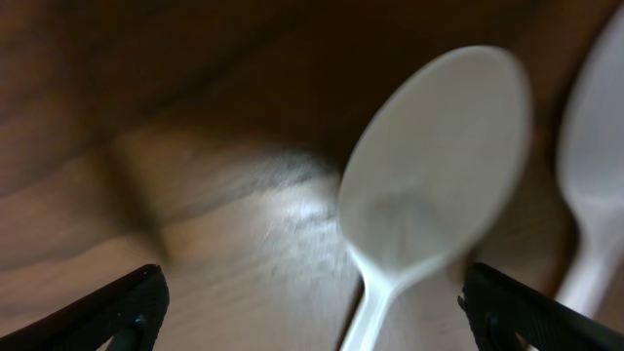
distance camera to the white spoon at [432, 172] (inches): 3.0
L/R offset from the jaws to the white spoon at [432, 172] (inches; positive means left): -1.2
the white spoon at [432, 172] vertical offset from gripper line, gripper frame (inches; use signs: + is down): -1.5
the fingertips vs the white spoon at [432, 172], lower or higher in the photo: lower
